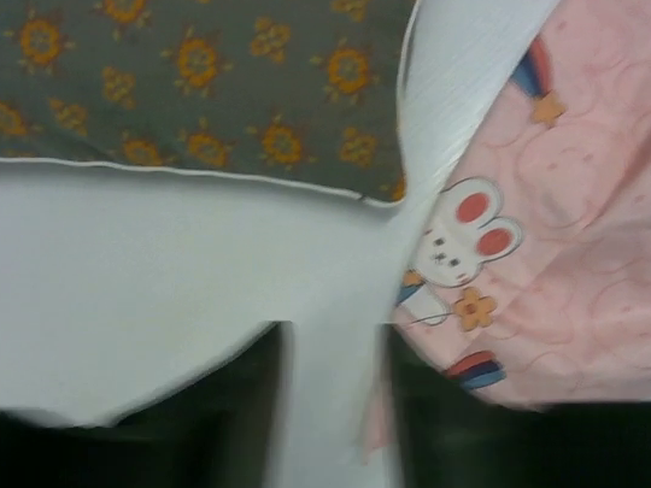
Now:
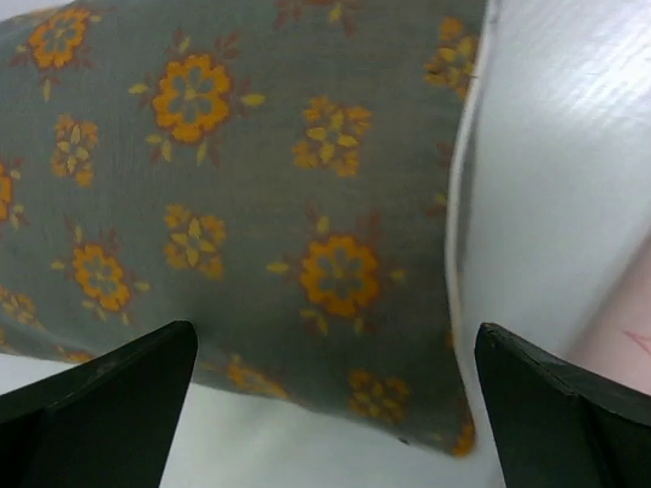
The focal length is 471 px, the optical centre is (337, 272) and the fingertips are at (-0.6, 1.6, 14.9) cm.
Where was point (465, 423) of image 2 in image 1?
[402, 175]
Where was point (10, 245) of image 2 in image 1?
[131, 38]
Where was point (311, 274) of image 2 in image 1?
[333, 66]
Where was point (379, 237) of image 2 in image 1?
[368, 54]
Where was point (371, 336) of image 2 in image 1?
[359, 108]
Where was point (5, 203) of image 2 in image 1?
[137, 10]
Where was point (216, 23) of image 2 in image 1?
out of view
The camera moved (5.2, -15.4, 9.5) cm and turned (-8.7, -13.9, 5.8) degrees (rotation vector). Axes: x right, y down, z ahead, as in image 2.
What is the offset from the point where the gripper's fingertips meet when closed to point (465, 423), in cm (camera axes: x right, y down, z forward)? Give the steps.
Same point in image 1: (402, 175)
Lens distortion: small
Without the rotation = (402, 175) rotated by (8.7, 13.9, -5.8) degrees = (516, 75)
Shift in y = 75 - 423 = -348 px
Pixels from centre = 75 - 272 = -197 px
Depth = (focal length · move down - pixels from centre · move ahead) / shift = (471 · (-15.4) - (-197) · 9.5) / (-348) = (-7253.4 - (-1871.5)) / (-348) = -5381.9 / (-348) = 15.5 cm
Right of the camera ≈ 4.3 cm
Down from the camera ≈ 5.1 cm
From the fingertips = (right, down, depth) - fingertips = (4.3, 5.1, 15.5) - (-0.6, 1.6, 14.9) = (4.9, 3.5, 0.6) cm
Between the fingers? no
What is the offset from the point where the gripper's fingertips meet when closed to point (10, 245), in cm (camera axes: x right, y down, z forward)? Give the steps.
Same point in image 1: (131, 38)
Lens distortion: small
Without the rotation = (131, 38) rotated by (8.7, 13.9, -5.8) degrees = (219, -18)
Shift in y = -18 - 245 = -263 px
Pixels from centre = -18 - 272 = -290 px
Depth = (focal length · move down - pixels from centre · move ahead) / shift = (471 · (-15.4) - (-290) · 9.5) / (-263) = (-7253.4 - (-2755)) / (-263) = -4498.4 / (-263) = 17.1 cm
Right of the camera = (x - centre x) · depth / focal length = (10 - 337) · 17.1 / 471 = -11.9 cm
Down from the camera = (y - centre y) · depth / focal length = (245 - 272) · 17.1 / 471 = -1.0 cm
From the fingertips = (right, down, depth) - fingertips = (-11.9, -1.0, 17.1) - (-0.6, 1.6, 14.9) = (-11.3, -2.6, 2.2) cm
Between the fingers? no
